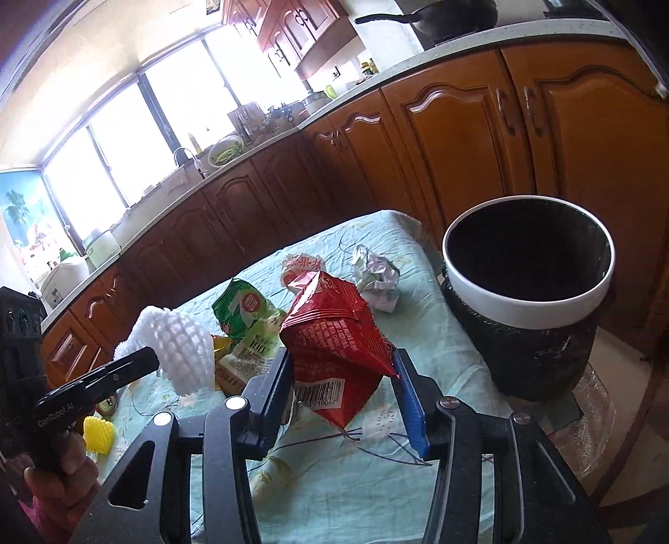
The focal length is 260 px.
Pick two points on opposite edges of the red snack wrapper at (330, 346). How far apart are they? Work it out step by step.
True size ≈ 5.8 cm
Endpoints: (291, 308), (374, 390)
Size in the image = √((374 − 291)² + (390 − 308)²) = 117 px
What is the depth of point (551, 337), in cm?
15.3
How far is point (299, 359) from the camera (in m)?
0.118
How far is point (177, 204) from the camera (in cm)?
126.7
